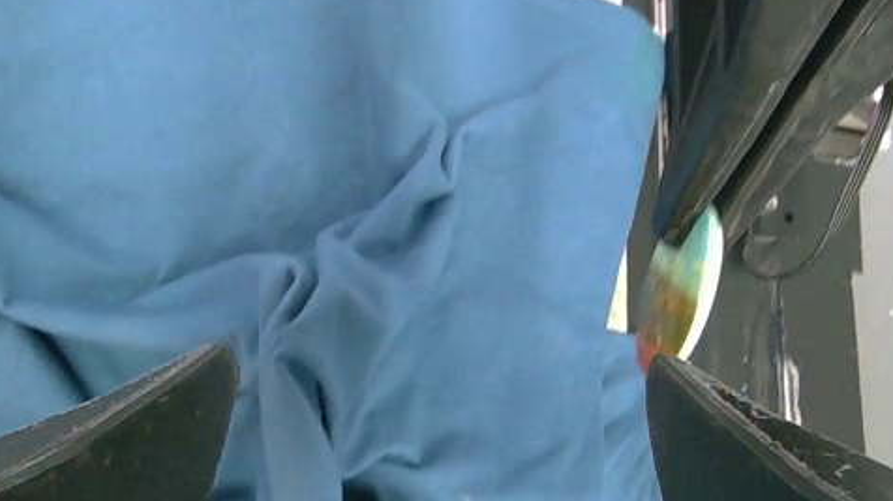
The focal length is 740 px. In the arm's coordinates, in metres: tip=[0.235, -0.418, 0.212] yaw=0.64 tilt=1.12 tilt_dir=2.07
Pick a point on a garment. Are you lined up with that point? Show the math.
Garment: pixel (246, 109)
Going straight down, the gripper lands at: (357, 399)
Gap right in the image: about -0.047 m
Gap up in the image: about 0.134 m
Image right, in the arm's axes = (cos(yaw), sin(yaw)) = (cos(0.64), sin(0.64)) = (0.802, 0.597)
Image up, in the arm's axes = (-sin(yaw), cos(yaw)) = (-0.597, 0.802)
Move = gap right * image right + gap up * image up = -0.047 * (0.802, 0.597) + 0.134 * (-0.597, 0.802) = (-0.118, 0.079) m
Goal = tip + move = (0.235, -0.418) + (-0.118, 0.079) = (0.117, -0.339) m
Length of the move = sqrt((-0.118)^2 + 0.079^2) = 0.142 m
Lined up (within 0.02 m)? 0.142 >= 0.02, so no
